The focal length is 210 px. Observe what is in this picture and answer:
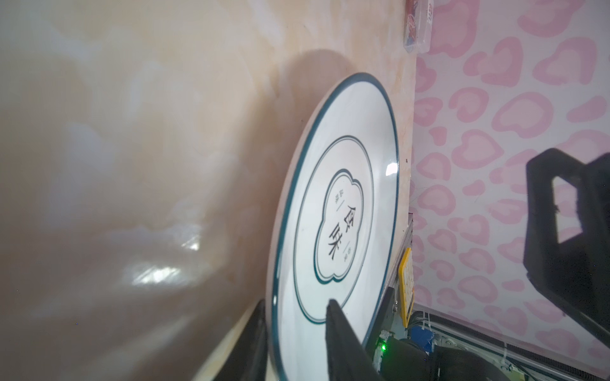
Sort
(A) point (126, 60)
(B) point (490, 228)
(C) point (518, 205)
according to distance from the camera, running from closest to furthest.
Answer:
(A) point (126, 60)
(C) point (518, 205)
(B) point (490, 228)

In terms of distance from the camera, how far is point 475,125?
1.314 ft

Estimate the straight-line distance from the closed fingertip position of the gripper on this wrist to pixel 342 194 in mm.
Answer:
88

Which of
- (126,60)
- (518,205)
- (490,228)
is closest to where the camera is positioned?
(126,60)

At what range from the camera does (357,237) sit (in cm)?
19.7

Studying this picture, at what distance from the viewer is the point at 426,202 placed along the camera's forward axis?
19.75 inches

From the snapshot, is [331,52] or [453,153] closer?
[331,52]

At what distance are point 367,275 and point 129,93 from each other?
8.88 inches

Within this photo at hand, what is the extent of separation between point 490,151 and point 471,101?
9.6 centimetres

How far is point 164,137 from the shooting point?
0.213 feet

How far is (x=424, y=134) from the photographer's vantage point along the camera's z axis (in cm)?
45.1

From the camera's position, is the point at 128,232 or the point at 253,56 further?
the point at 253,56

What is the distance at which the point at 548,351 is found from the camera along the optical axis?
1.540ft

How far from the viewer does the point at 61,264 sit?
5.0 centimetres

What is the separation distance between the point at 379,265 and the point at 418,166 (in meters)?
0.338

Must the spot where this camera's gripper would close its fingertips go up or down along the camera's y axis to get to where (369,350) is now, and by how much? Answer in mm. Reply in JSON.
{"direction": "down", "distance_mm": 144}

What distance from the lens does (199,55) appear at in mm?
71

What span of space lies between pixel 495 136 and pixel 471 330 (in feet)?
1.480

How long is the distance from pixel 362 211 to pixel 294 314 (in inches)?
4.35

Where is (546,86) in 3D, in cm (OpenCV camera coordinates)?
(39.3, -15.3, 33.6)

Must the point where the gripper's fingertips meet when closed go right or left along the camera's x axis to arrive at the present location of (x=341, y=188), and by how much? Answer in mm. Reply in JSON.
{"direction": "right", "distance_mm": 33}

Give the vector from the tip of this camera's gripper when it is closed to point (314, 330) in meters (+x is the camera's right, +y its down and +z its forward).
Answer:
(0.012, 0.037, 0.050)

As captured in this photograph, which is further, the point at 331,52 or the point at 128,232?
the point at 331,52

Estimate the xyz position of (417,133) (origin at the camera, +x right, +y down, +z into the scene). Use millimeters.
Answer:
(259, -115, 458)

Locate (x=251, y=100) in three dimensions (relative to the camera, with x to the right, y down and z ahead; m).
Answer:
(-0.019, -0.035, 0.090)

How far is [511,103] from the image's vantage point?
0.364m

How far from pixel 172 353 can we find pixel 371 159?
17.9 cm
